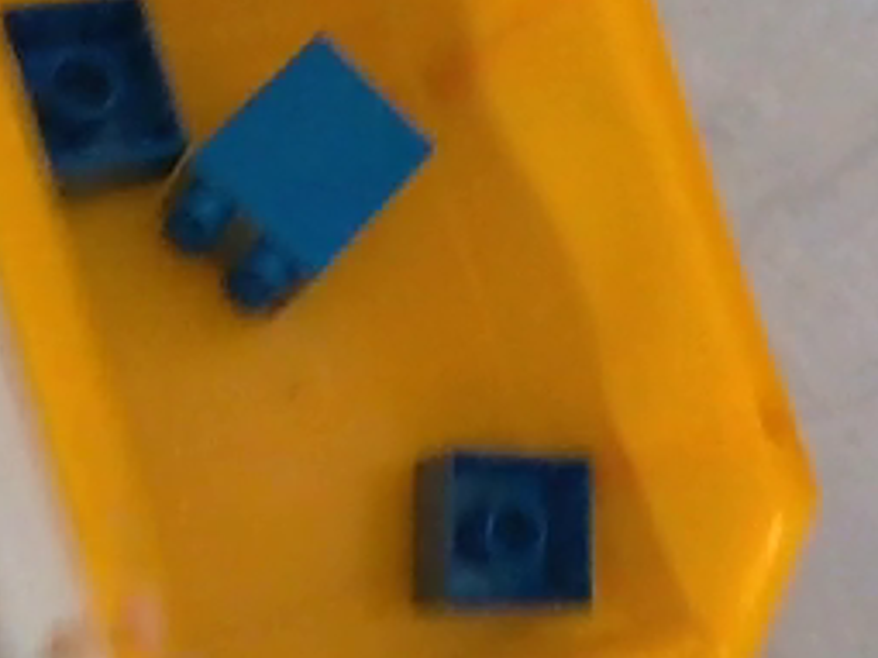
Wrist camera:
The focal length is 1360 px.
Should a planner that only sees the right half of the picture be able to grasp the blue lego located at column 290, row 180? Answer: no
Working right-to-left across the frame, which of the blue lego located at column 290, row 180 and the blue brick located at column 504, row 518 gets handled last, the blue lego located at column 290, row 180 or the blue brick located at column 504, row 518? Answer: the blue lego
